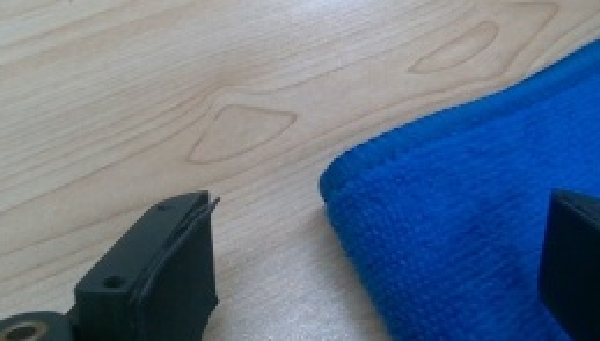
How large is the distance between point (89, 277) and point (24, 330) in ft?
0.033

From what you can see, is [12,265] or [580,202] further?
[12,265]

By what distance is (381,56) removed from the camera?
0.151m

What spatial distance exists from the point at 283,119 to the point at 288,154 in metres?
0.011

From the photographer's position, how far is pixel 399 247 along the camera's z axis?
3.64 inches

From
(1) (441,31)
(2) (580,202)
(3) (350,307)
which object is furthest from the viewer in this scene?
(1) (441,31)

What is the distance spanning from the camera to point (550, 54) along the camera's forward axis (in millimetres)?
154

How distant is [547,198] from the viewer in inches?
4.14

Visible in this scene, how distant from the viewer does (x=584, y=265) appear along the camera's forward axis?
0.256 feet

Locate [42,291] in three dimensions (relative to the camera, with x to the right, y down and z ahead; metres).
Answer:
(-0.057, 0.027, 0.113)

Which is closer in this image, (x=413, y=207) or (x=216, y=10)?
(x=413, y=207)

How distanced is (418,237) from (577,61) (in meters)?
0.081

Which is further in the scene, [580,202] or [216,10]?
[216,10]

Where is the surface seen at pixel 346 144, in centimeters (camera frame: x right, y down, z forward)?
(1.3, -0.7, 13.5)

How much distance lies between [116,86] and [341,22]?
6.9cm

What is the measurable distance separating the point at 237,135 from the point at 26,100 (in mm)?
57

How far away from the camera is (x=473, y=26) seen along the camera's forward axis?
0.522 feet

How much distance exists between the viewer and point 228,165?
0.130 metres

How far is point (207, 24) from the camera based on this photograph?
0.155m

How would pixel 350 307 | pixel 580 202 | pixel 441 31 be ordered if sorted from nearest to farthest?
pixel 580 202
pixel 350 307
pixel 441 31

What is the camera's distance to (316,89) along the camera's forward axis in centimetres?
14.4

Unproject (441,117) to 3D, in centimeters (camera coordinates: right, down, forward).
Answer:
(3.2, -1.2, 11.3)
